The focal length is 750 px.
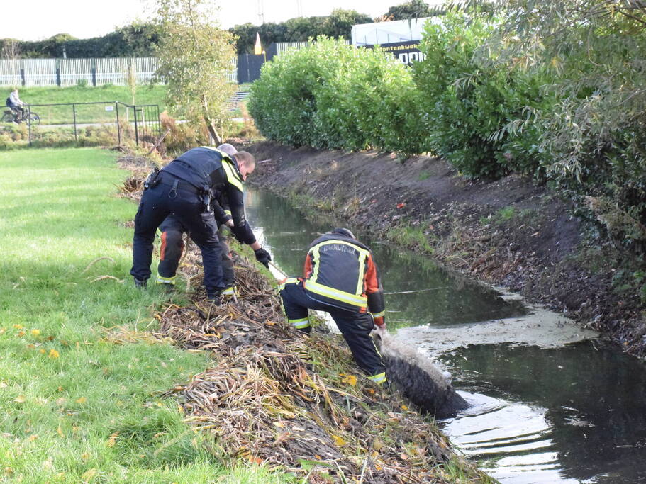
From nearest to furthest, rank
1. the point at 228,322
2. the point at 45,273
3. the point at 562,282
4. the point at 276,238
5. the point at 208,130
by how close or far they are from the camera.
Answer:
the point at 228,322 → the point at 45,273 → the point at 562,282 → the point at 276,238 → the point at 208,130

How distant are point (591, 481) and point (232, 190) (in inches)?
163

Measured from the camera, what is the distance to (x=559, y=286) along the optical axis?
10.6 metres

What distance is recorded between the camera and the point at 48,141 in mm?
34992

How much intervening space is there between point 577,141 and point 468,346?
9.25 ft

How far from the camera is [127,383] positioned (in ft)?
17.1

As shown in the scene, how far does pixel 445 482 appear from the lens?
200 inches

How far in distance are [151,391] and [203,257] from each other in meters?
2.48

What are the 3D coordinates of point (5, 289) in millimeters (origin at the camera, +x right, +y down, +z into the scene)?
(-3173, 475, 7513)

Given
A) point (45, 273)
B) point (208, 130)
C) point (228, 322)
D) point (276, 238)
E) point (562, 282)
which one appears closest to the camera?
point (228, 322)

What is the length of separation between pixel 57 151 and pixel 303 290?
26731 mm

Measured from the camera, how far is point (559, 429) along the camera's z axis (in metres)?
6.67

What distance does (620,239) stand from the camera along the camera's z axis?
9592 mm

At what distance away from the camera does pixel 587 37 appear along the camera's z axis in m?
6.96

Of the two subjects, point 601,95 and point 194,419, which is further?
point 601,95

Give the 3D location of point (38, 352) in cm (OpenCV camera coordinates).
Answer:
(-216, 84, 571)

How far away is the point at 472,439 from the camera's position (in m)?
6.57

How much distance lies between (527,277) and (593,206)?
2.69 m

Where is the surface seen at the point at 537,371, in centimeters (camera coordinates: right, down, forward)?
(232, 141, 812)

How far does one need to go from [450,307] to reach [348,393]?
16.5ft

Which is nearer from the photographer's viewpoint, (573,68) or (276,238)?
(573,68)

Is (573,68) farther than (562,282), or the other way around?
(562,282)

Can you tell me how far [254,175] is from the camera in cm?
3058
